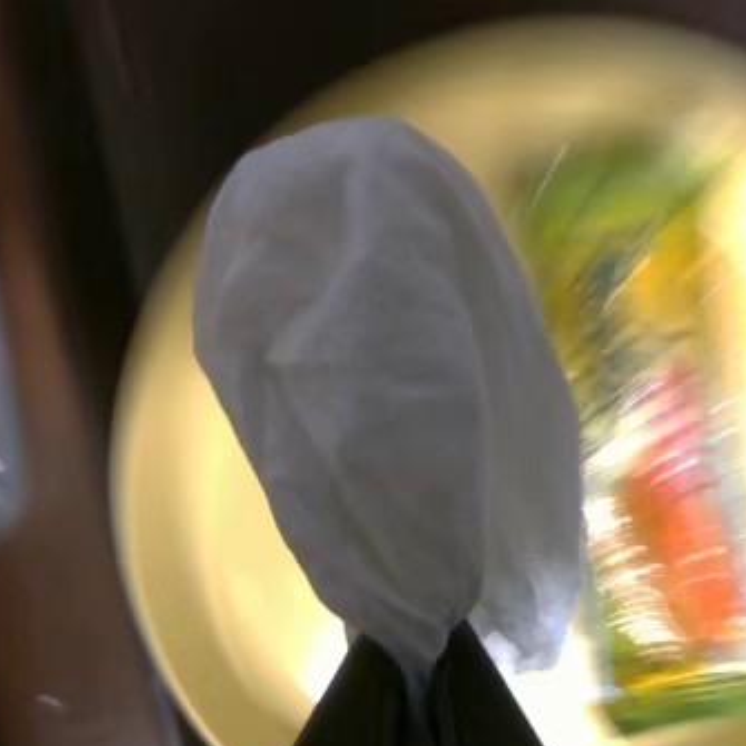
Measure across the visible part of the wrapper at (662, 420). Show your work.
Physical size ≈ 14.5 cm
Edges: (609, 137), (718, 712)
Size in pixels = √((718 − 609)² + (712 − 137)²) = 585 px
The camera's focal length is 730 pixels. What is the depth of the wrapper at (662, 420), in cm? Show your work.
Depth = focal length × physical size ÷ size in pixels = 730 × 14.5 ÷ 585 = 18.1 cm
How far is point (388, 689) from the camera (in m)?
0.07
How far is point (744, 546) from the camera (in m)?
0.18
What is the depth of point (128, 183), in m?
0.17
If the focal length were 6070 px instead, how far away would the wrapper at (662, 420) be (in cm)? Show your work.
Depth = focal length × physical size ÷ size in pixels = 6070 × 14.5 ÷ 585 = 150.5 cm
